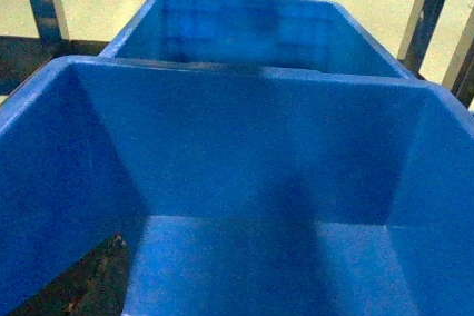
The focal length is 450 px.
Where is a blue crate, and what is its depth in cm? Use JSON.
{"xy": [179, 26], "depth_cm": 79.2}
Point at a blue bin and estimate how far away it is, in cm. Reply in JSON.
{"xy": [293, 208], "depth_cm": 48.2}
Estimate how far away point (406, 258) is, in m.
0.439
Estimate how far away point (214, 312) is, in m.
0.386
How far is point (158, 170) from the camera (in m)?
0.449
